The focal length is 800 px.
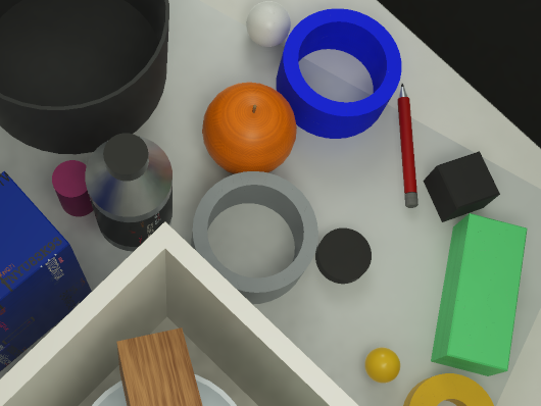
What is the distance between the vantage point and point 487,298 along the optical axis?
63.4 centimetres

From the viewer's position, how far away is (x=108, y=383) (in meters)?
0.616

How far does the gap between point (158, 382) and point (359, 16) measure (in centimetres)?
39.3

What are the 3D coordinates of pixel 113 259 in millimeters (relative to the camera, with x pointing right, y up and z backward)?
(-129, -47, -650)

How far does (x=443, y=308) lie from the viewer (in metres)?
0.658

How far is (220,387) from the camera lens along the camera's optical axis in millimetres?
626

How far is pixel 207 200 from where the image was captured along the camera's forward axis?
62.5 centimetres

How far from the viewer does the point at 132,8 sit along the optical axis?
719 mm

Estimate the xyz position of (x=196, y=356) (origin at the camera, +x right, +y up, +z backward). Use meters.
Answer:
(-0.059, -0.122, -0.631)

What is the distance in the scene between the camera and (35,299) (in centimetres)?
53.0

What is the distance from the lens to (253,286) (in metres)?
0.608

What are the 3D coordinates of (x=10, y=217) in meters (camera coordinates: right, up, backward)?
(-0.163, -0.009, -0.493)

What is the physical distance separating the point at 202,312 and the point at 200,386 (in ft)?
0.149

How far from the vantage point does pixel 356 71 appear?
0.731 metres

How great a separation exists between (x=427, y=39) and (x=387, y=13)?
0.354m
